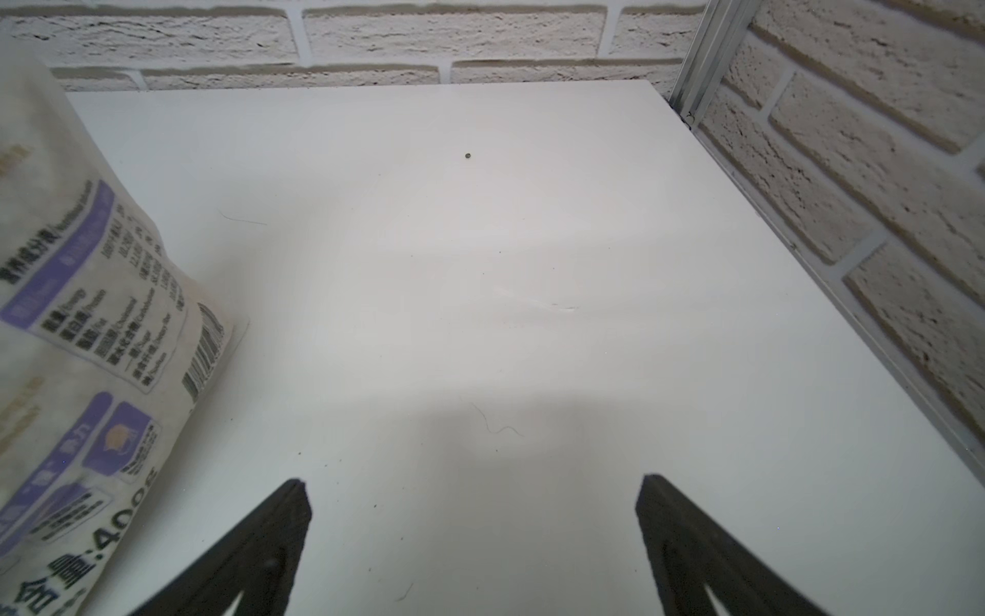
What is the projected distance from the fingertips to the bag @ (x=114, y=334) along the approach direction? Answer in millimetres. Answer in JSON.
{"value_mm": 35}
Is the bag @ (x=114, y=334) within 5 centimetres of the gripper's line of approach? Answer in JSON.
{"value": false}
